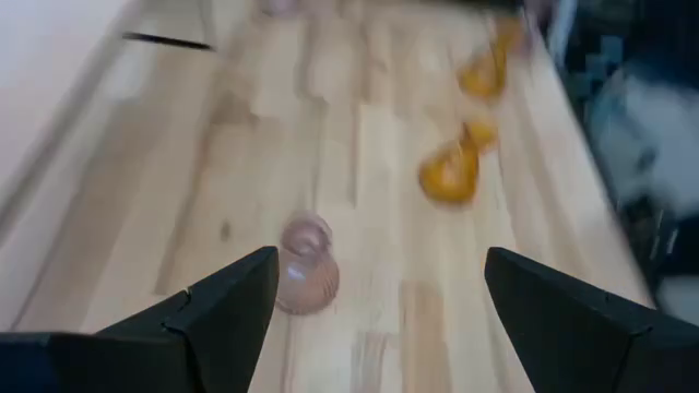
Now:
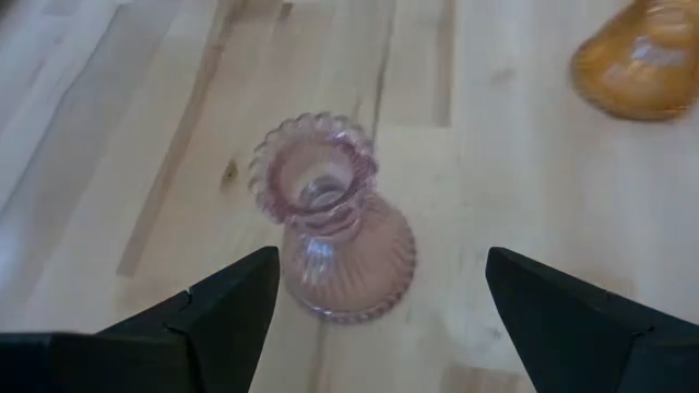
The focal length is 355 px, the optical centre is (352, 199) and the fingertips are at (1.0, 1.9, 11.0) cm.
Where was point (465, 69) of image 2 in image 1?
[365, 171]
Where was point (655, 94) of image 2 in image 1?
[459, 187]
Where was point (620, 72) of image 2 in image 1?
[443, 176]
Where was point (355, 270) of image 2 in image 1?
[311, 285]
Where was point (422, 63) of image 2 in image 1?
[340, 166]
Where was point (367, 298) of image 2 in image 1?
[316, 299]
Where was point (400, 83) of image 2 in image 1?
[328, 178]
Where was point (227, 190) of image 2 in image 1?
[226, 239]
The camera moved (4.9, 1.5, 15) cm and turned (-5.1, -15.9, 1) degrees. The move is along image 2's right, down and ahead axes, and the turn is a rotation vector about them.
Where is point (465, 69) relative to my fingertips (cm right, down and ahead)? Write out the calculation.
In image 1: (365, 171)
Lens distortion: small
Corrected for the turn = (365, 171) rotated by (5.1, 15.9, -1) degrees = (467, 135)
Shift in y = 135 − 69 = 66 px
Pixels from centre = 135 − 199 = -64 px
Depth = (focal length × move down − pixels from centre × move ahead) / shift = (355 × 1.5 − (-64) × 15) / 66 = (532.5 − (-960)) / 66 = 1492.5 / 66 = 22.6 cm
Right of the camera ≈ 7.3 cm
Down from the camera ≈ -8.4 cm
Offset = (right, down, depth) − fingertips = (7.3, -8.4, 22.6) − (1.0, 1.9, 11.0) = (6.3, -10.3, 11.6) cm
Would closing now pinch that exact spot? no
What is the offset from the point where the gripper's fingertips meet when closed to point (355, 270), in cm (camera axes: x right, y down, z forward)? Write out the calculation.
In image 1: (311, 285)
Lens distortion: small
Corrected for the turn = (311, 285) rotated by (5.1, 15.9, -1) degrees = (411, 252)
Shift in x = 411 − 355 = 56 px
Pixels from centre = 411 − 352 = 59 px
Depth = (focal length × move right − pixels from centre × move ahead) / shift = (355 × 4.9 − 59 × 15) / 56 = (1739.5 − 885) / 56 = 854.5 / 56 = 15.3 cm
Right of the camera = (x − centre x) × depth / focal length = (355 − 352) × 15.3 / 355 = 0.1 cm
Down from the camera = (y − centre y) × depth / focal length = (270 − 199) × 15.3 / 355 = 3.1 cm
Offset = (right, down, depth) − fingertips = (0.1, 3.1, 15.3) − (1.0, 1.9, 11.0) = (-0.9, 1.2, 4.3) cm
Would closing now pinch that exact spot? no
